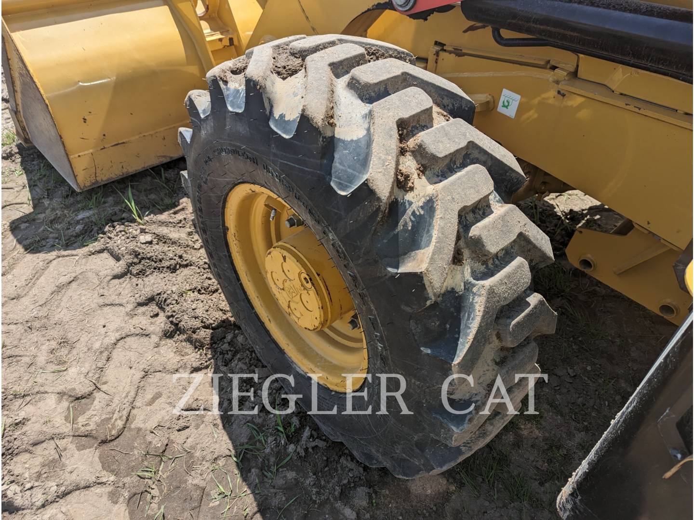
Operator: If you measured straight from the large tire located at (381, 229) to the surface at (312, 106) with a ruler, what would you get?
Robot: Somewhere around 28 cm.
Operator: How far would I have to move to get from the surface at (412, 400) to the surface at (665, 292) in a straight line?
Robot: Just about 71 cm.
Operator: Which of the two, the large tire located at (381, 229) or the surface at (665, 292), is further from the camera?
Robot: It would be the surface at (665, 292).
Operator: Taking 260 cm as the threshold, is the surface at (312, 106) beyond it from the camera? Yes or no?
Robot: no
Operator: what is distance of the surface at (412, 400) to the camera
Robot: It's about 140 cm away.
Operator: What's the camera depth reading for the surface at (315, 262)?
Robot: 159 cm, roughly.
